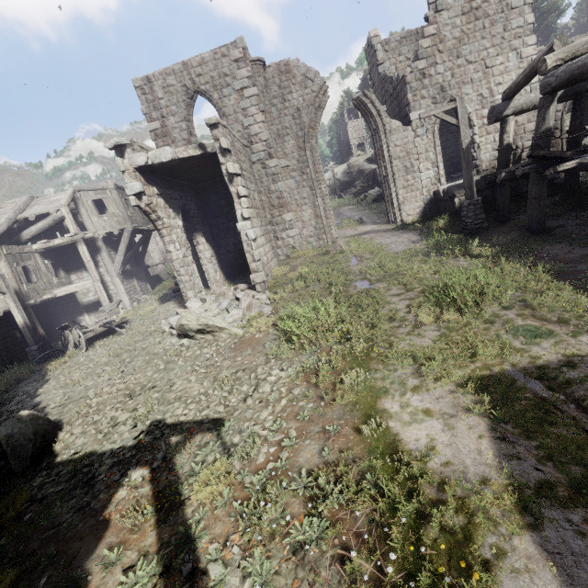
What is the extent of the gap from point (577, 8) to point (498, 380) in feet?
281

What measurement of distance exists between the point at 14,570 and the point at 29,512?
104 centimetres

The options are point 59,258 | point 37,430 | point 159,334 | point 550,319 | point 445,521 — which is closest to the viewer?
point 445,521

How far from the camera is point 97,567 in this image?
138 inches

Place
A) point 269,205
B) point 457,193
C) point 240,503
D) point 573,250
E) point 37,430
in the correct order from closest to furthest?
1. point 240,503
2. point 37,430
3. point 573,250
4. point 457,193
5. point 269,205

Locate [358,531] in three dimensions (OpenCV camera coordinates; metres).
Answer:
(0.68, 2.50, 3.09)

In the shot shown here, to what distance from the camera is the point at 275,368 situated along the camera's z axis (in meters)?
6.37

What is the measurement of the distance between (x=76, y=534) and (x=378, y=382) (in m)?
4.87

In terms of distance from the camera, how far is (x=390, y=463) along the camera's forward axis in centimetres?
362

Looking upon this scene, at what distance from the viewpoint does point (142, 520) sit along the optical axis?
3.87 meters

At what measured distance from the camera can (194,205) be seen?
14836 mm

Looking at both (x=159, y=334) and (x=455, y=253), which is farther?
(x=159, y=334)

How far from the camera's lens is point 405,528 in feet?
9.70

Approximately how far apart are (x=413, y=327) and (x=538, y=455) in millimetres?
3257

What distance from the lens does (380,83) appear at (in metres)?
17.9

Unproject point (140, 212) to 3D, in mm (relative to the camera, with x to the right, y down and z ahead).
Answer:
(-12006, -6344, 22938)

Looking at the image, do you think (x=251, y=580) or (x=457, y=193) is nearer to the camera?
(x=251, y=580)

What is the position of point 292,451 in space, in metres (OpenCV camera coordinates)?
(-0.02, 2.30, 4.29)

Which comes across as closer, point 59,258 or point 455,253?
point 455,253

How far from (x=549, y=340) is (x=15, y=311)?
19.3m

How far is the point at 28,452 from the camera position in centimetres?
586

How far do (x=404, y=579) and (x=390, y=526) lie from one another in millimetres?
416

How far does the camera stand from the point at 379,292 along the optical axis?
319 inches
